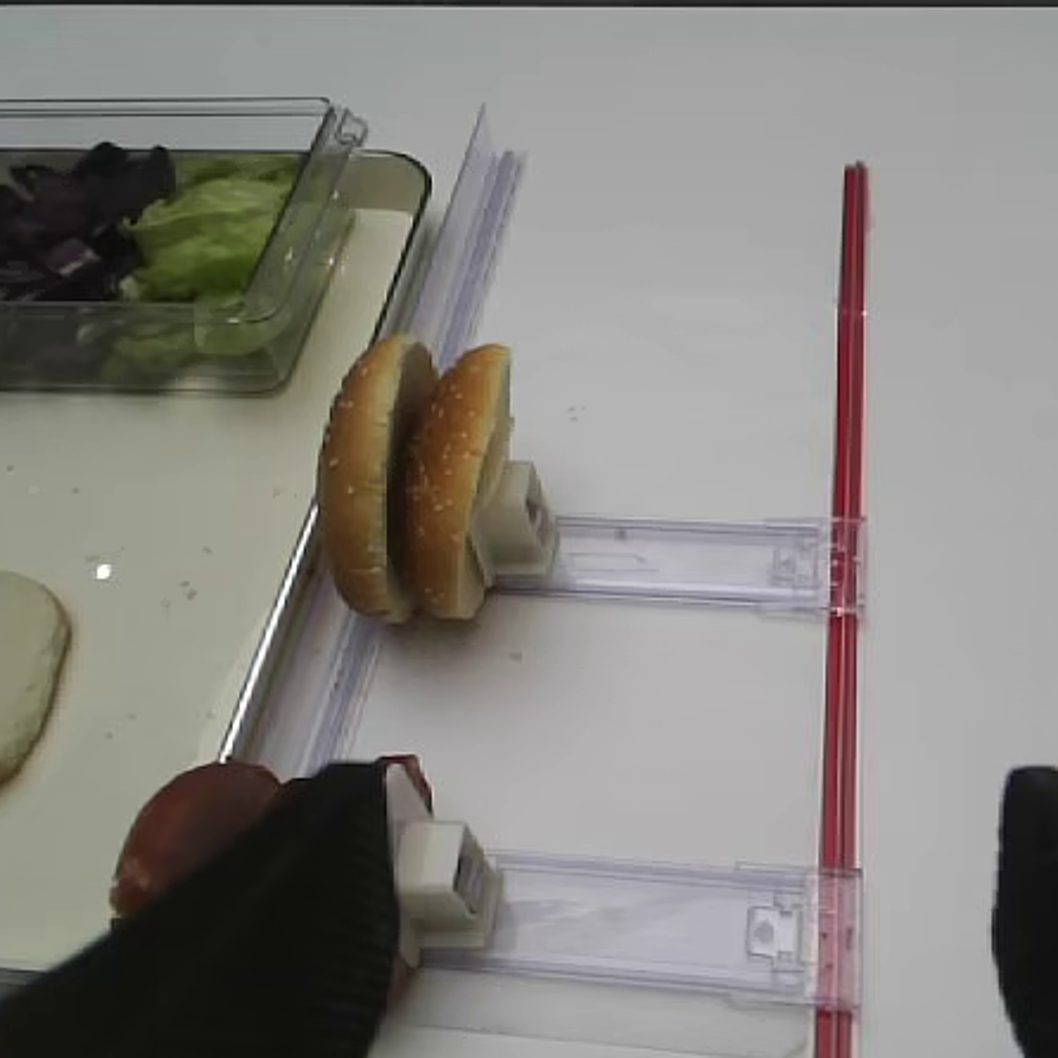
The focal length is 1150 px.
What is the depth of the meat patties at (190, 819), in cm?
28.3
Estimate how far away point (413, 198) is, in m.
0.524
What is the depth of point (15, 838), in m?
0.360
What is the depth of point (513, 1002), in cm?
32.4
